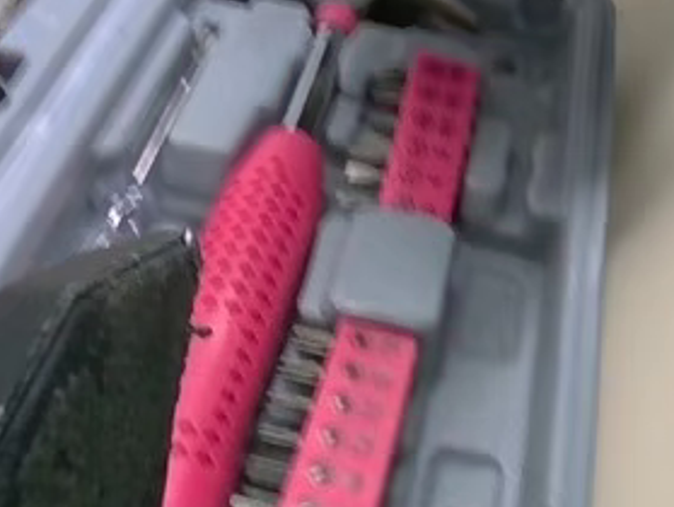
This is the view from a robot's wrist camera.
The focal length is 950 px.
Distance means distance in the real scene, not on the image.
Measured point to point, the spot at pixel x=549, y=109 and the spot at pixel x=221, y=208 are ten centimetres apart.
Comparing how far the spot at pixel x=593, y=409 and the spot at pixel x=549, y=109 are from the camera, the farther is the spot at pixel x=549, y=109.
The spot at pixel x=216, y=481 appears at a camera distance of sixteen centimetres.
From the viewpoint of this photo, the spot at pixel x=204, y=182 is twenty-two centimetres away.
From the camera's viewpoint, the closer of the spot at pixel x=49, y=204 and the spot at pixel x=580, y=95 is the spot at pixel x=49, y=204.
